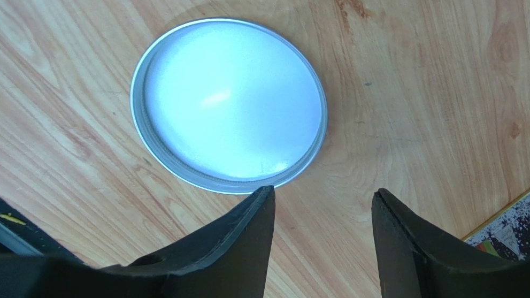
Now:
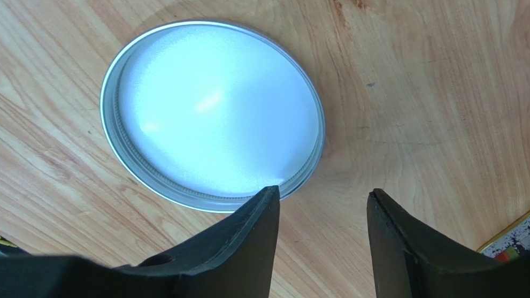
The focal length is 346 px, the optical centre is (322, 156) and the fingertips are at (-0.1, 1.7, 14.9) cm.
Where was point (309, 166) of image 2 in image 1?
[308, 156]
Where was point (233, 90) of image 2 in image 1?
[248, 82]
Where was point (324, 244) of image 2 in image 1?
[317, 231]
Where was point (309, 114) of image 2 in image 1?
[313, 109]
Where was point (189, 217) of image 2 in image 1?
[195, 199]
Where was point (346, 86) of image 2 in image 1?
[346, 85]
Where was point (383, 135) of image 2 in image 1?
[376, 130]
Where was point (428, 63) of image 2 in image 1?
[418, 68]
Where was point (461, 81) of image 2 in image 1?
[445, 85]
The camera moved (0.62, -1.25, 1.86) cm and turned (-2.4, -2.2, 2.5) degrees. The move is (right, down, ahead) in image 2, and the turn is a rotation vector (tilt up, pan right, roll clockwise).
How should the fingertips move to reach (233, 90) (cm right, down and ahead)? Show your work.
Match in image 1: (248, 82)
Lens distortion: small
With the camera's turn undone = (248, 82) rotated by (2.4, 2.2, -2.5) degrees = (258, 70)
Parallax in x = 258 - 233 = 25 px
Pixels from centre = 258 - 322 = -64 px
Depth = (focal length · move right - pixels from centre · move ahead) / parallax = (346 · 0.62 - (-64) · 1.86) / 25 = (214.52 - (-119.04)) / 25 = 333.56 / 25 = 13.3 cm
Right of the camera = (x - centre x) · depth / focal length = (233 - 322) · 13.3 / 346 = -3.4 cm
Down from the camera = (y - centre y) · depth / focal length = (90 - 156) · 13.3 / 346 = -2.5 cm
Offset = (right, down, depth) - fingertips = (-3.4, -2.5, 13.3) - (-0.1, 1.7, 14.9) = (-3.3, -4.2, -1.6) cm
Between the fingers? no
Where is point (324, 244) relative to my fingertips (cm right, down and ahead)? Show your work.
Match in image 1: (317, 231)
Lens distortion: small
With the camera's turn undone = (317, 231) rotated by (2.4, 2.2, -2.5) degrees = (333, 216)
Parallax in y = 216 - 244 = -28 px
Pixels from centre = 216 - 156 = 60 px
Depth = (focal length · move down - pixels from centre · move ahead) / parallax = (346 · (-1.25) - 60 · 1.86) / (-28) = (-432.5 - 111.6) / (-28) = -544.1 / (-28) = 19.4 cm
Right of the camera = (x - centre x) · depth / focal length = (324 - 322) · 19.4 / 346 = 0.1 cm
Down from the camera = (y - centre y) · depth / focal length = (244 - 156) · 19.4 / 346 = 4.9 cm
Offset = (right, down, depth) - fingertips = (0.1, 4.9, 19.4) - (-0.1, 1.7, 14.9) = (0.2, 3.2, 4.5) cm
Between the fingers? no
